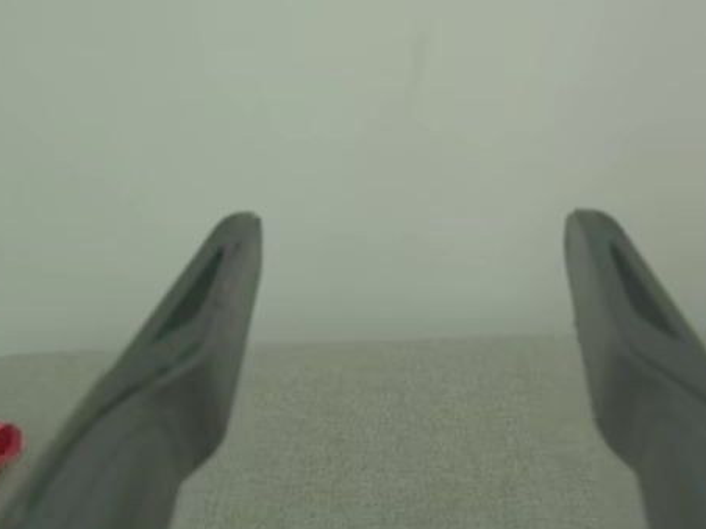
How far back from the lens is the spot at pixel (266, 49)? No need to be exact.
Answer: 51 centimeters
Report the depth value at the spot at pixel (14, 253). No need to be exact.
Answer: 58 centimeters
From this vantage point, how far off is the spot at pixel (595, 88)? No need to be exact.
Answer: 51 centimeters
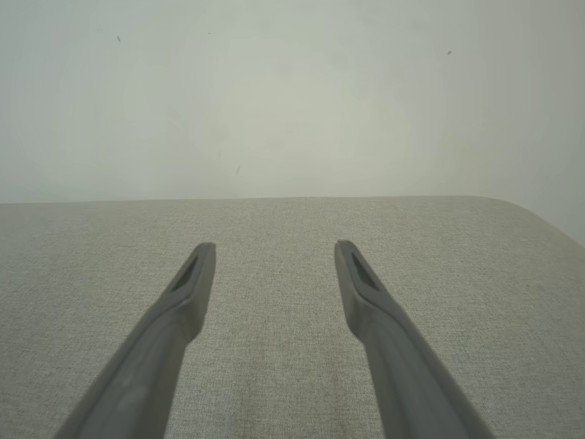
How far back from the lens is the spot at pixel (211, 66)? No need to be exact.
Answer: 56 centimeters
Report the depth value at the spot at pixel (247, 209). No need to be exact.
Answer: 43 centimeters
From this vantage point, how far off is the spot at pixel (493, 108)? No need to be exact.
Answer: 56 centimeters
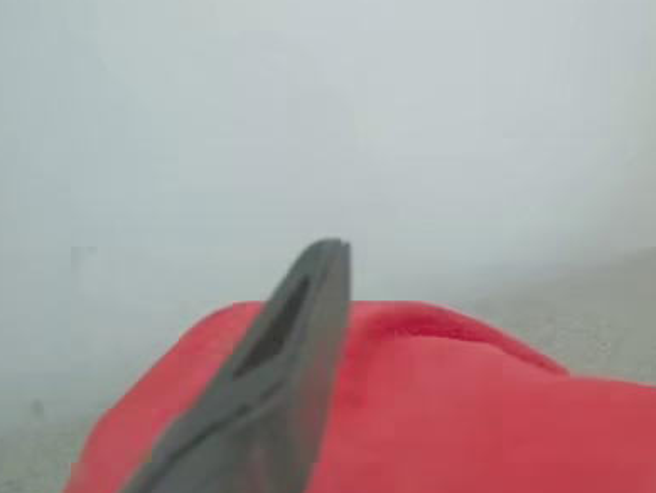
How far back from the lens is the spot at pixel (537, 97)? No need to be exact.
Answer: 58 centimeters
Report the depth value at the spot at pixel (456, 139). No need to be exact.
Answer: 56 centimeters
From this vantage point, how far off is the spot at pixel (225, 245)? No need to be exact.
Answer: 53 centimeters
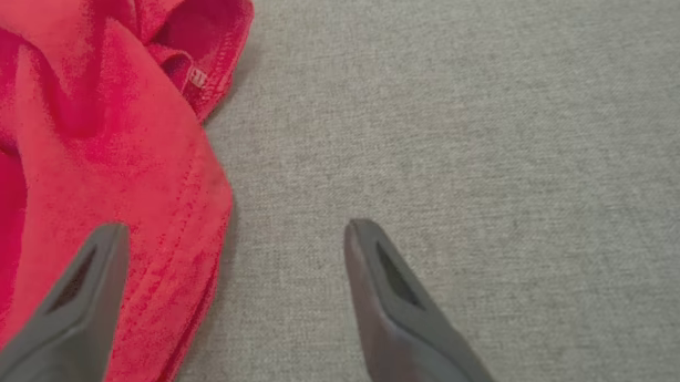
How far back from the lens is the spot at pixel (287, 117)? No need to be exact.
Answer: 20 centimeters
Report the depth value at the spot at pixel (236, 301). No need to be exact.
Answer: 15 centimeters
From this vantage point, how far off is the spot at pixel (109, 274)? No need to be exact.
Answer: 9 centimeters
